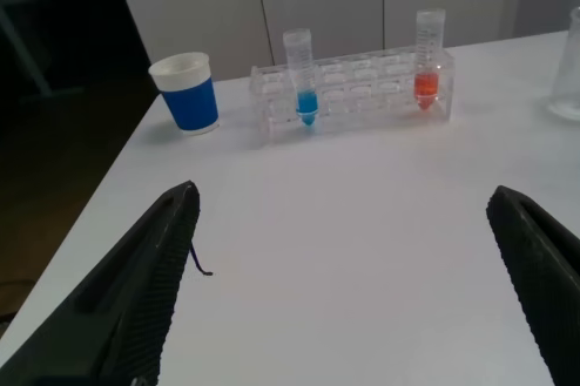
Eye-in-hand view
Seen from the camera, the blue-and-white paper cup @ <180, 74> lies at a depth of 46.3 centimeters.
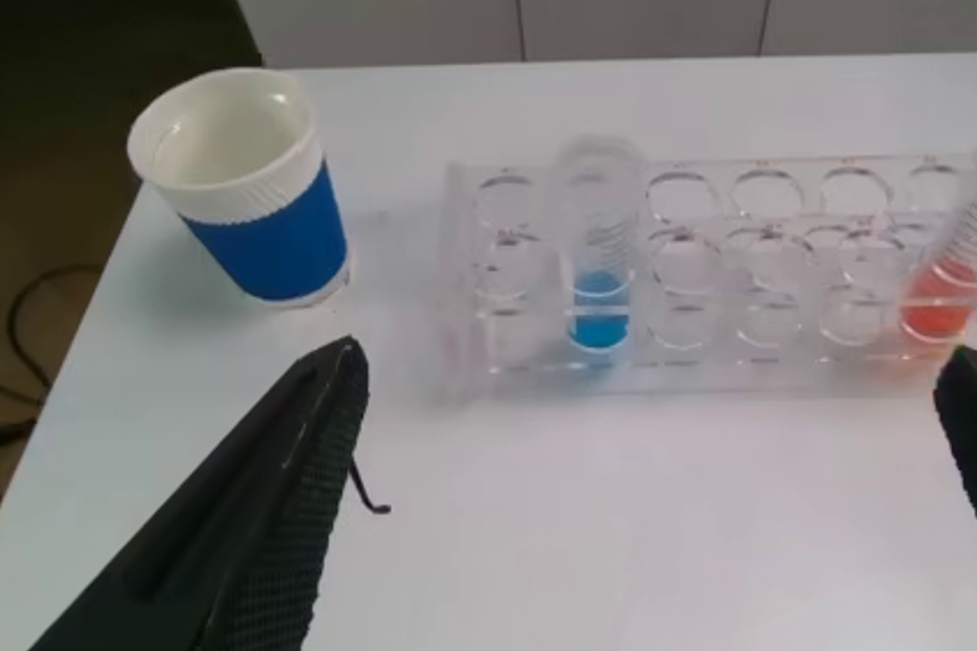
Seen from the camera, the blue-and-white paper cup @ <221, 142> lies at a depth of 32.3 centimeters.
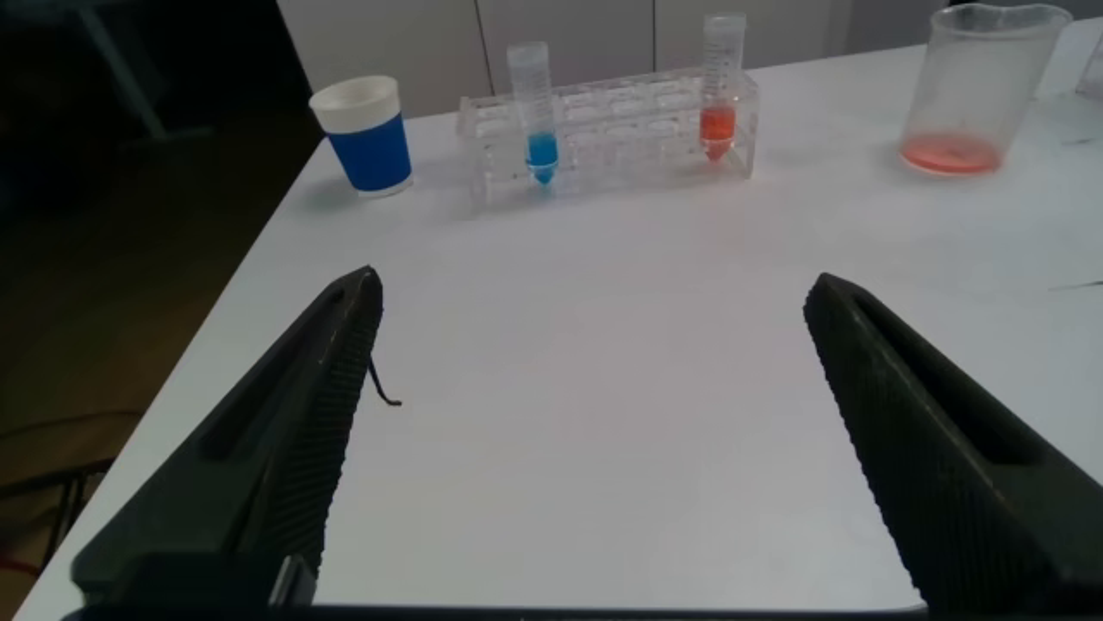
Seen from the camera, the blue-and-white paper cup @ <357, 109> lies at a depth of 46.4 centimeters.
